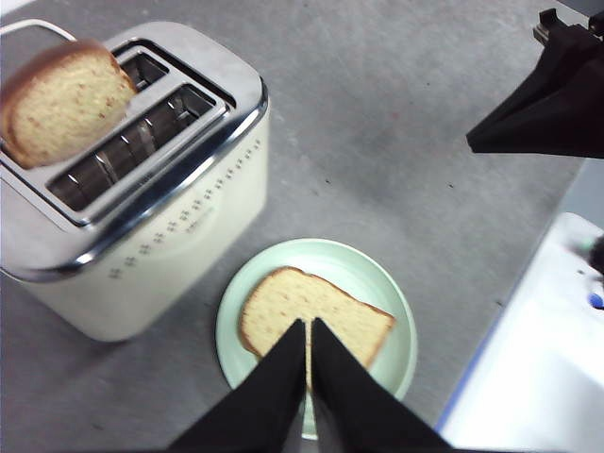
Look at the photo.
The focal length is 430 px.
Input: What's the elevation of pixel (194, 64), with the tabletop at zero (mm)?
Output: 189 mm
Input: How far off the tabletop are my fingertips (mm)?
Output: 334 mm
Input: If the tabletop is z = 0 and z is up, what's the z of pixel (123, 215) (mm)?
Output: 183 mm
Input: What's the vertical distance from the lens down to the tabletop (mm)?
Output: 455 mm
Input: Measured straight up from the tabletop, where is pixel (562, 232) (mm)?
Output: 0 mm
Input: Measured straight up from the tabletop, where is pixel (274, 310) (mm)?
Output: 19 mm
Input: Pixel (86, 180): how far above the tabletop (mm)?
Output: 173 mm
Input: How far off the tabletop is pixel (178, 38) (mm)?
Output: 189 mm
